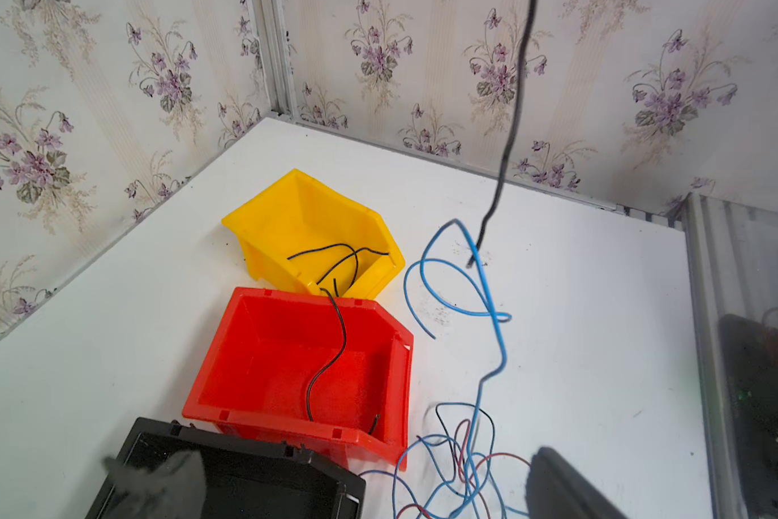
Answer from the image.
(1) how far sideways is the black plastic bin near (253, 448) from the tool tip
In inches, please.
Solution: 3.2 inches to the left
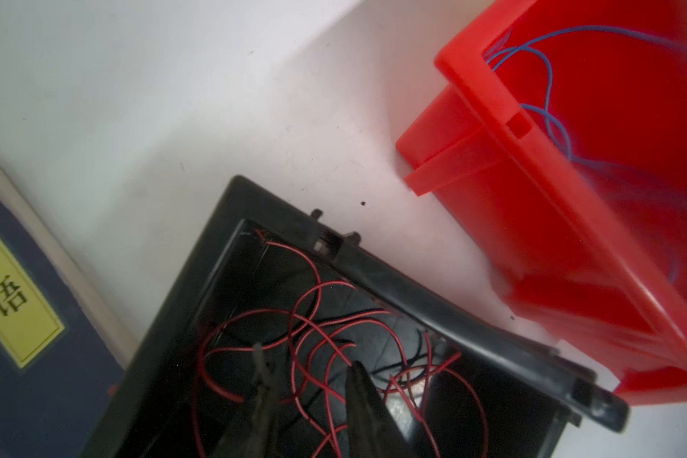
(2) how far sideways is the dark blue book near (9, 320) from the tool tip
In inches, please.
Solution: 6.2 inches to the left
